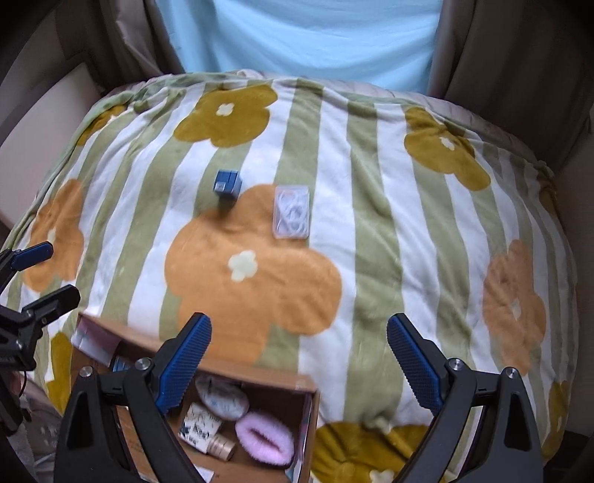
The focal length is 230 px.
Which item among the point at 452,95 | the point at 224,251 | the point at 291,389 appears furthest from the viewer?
the point at 452,95

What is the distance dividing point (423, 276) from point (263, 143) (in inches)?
15.16

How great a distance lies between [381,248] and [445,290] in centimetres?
12.5

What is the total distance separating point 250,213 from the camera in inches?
14.34

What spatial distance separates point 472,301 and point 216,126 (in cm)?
62.7

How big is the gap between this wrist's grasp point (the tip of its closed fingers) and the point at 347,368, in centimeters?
17.0

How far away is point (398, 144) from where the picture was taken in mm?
430

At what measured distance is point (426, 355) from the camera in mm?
73

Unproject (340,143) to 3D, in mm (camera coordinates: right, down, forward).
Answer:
(91, -231, 432)

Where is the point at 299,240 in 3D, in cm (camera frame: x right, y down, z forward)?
(0.3, -2.0, 34.5)

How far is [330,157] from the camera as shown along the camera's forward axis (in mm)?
413

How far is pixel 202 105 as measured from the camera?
487 millimetres

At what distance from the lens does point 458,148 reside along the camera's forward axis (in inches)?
16.74

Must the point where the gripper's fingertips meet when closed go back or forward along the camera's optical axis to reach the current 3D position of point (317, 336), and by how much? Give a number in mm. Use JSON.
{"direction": "forward", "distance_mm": 148}

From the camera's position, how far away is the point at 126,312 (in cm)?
28.5

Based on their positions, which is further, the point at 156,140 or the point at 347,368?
the point at 156,140

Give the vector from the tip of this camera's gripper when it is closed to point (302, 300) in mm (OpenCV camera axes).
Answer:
(5, 25, 168)

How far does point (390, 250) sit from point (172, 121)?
0.617 meters

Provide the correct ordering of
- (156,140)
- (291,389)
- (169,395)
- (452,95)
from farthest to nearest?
(452,95), (156,140), (291,389), (169,395)

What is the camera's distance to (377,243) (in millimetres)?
326

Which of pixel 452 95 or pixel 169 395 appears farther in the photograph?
pixel 452 95

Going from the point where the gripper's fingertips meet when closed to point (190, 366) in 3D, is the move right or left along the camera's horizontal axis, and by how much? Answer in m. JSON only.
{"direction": "left", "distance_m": 0.049}

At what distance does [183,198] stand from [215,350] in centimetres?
27.5

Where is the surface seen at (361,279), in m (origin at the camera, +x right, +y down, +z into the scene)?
(0.088, 0.036, 0.303)

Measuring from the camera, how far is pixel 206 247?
1.131 ft

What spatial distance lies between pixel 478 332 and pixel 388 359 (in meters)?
0.189

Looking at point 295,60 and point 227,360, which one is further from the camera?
point 295,60
